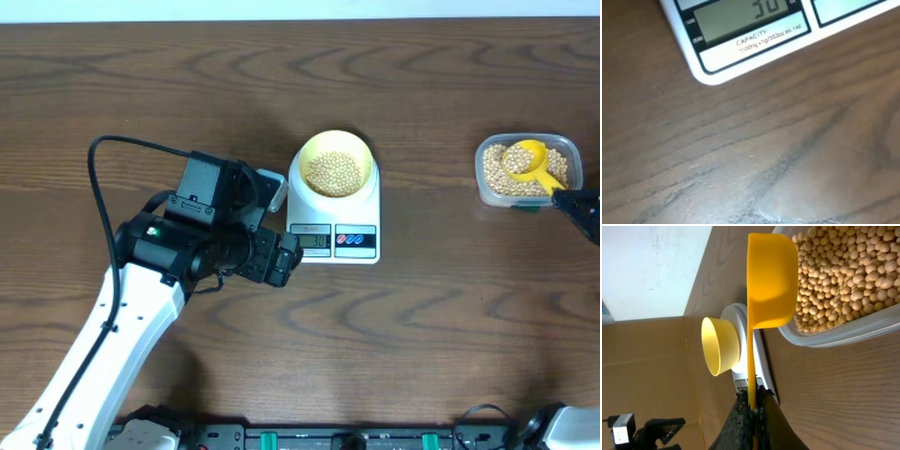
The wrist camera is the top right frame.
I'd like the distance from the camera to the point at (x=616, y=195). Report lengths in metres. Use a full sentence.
Relative to the camera, the point at (x=616, y=195) sits at a depth of 0.240 m.

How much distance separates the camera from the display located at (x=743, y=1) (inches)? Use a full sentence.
Relative to the camera, the display located at (x=743, y=1) sits at a depth of 8.8 in.

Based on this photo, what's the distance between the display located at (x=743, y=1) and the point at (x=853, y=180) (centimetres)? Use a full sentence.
The point at (x=853, y=180) lies at a distance from the display located at (x=743, y=1) of about 13.7 cm.

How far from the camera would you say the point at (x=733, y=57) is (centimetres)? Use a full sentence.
The point at (x=733, y=57) sits 22.9 cm from the camera.

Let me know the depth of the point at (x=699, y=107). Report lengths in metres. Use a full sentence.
Along the camera's viewing axis, the point at (x=699, y=107) is 0.244 m out.

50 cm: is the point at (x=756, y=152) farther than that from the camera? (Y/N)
N.

